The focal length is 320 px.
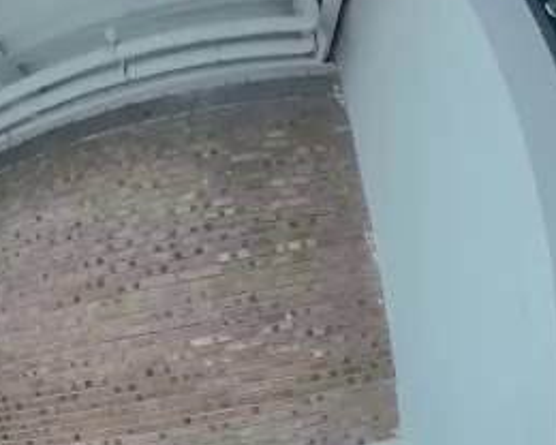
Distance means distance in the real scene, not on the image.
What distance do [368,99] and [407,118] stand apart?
43.2 cm

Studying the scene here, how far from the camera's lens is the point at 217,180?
188.6 cm

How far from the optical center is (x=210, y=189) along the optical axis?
1.870m

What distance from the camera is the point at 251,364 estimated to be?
158.4 centimetres

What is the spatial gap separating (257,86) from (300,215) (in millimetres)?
871

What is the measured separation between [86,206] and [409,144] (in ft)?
5.669

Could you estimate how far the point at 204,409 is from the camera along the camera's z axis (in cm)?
150.9

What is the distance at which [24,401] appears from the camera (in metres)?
1.511

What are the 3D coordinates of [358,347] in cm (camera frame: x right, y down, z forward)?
(43.6, 65.5, 161.4)

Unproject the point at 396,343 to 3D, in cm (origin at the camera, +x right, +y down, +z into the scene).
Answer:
(62.5, 60.0, 153.2)

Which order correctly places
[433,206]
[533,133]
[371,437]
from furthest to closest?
1. [371,437]
2. [433,206]
3. [533,133]

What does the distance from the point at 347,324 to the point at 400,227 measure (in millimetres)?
600

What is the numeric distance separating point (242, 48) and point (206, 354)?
1.638 meters

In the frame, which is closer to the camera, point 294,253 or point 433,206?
point 433,206

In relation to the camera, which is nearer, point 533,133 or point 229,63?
point 533,133

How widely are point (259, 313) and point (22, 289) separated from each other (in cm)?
147.9

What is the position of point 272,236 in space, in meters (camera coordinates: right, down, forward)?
(-0.029, 0.073, 1.790)

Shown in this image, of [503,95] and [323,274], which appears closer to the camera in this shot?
[503,95]

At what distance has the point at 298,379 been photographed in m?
1.561

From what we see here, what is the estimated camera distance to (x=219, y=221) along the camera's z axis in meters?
1.815

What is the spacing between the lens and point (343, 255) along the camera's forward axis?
1762 mm

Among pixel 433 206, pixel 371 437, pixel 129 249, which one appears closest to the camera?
pixel 433 206

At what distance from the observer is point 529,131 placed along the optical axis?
0.685 metres
